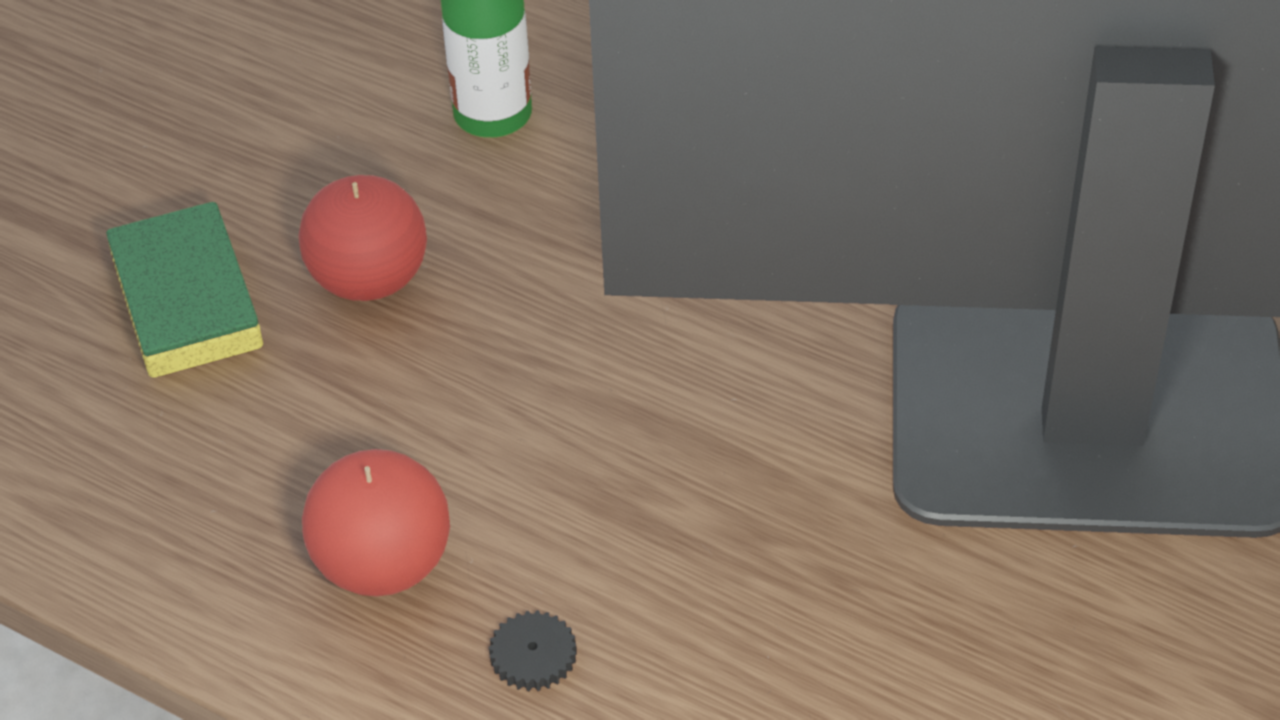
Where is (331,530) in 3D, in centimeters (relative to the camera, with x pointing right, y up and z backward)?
(-15.9, -8.8, -132.6)

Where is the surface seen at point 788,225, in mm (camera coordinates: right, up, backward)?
(77, 70, -1338)

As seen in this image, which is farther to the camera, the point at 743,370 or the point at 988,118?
the point at 743,370

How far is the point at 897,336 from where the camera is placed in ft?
4.823

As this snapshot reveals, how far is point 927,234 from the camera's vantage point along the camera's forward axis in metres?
1.336

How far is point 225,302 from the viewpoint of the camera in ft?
4.855

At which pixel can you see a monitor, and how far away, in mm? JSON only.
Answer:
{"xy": [984, 206], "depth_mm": 1318}

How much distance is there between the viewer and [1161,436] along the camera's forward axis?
4.650 ft

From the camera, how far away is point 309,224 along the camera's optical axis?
1475mm

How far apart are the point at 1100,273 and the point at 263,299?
50.1 centimetres

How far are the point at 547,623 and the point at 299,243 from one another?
0.956 ft

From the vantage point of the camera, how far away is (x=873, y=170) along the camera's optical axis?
1.303m

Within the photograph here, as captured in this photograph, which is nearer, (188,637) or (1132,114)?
(1132,114)

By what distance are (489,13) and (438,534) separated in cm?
35.0

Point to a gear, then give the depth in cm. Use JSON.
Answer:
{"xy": [533, 650], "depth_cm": 133.6}

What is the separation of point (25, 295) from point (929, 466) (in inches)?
21.42

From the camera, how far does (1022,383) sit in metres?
1.445

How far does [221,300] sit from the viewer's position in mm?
1481

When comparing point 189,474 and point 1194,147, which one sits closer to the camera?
point 1194,147
